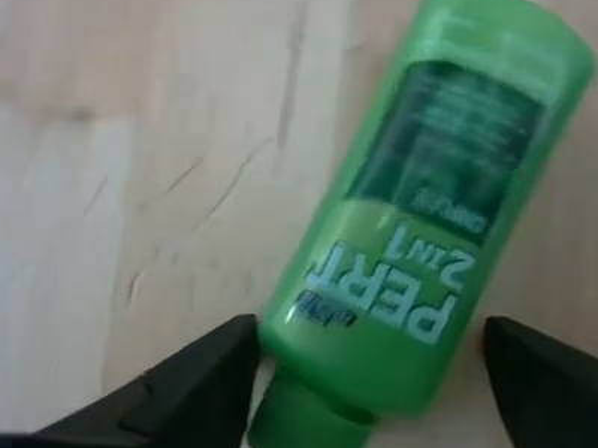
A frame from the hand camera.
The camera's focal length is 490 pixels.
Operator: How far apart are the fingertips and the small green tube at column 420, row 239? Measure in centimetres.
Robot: 3.7 cm
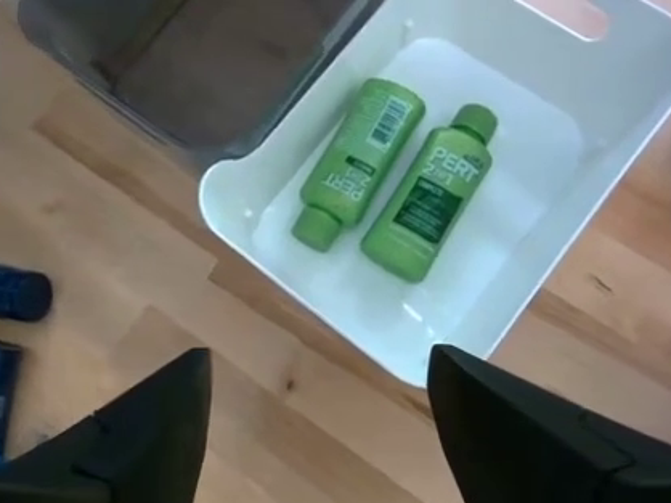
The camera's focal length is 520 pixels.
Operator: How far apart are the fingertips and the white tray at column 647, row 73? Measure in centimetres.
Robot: 23.3 cm
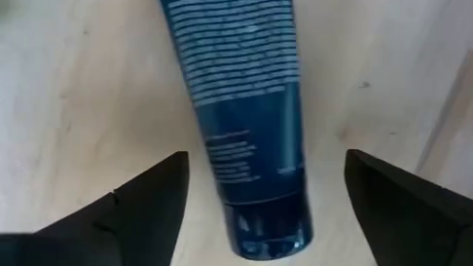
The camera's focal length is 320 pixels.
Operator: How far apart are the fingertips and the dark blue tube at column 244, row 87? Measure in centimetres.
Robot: 3.3 cm
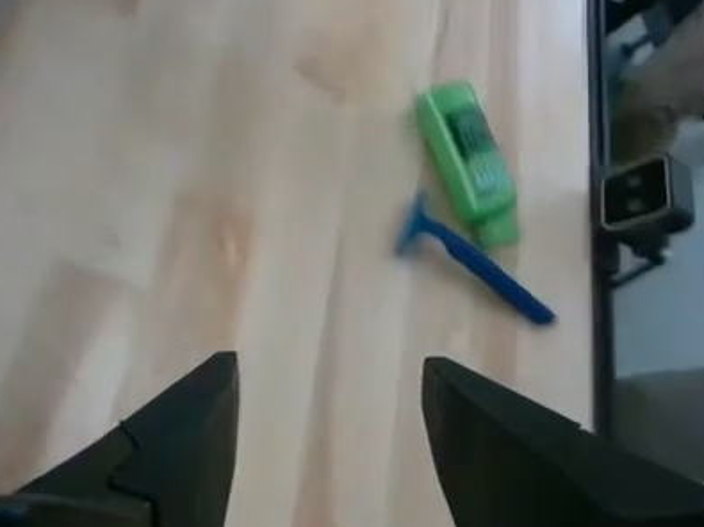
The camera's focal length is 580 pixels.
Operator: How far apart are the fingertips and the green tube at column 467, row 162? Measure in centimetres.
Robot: 25.2 cm
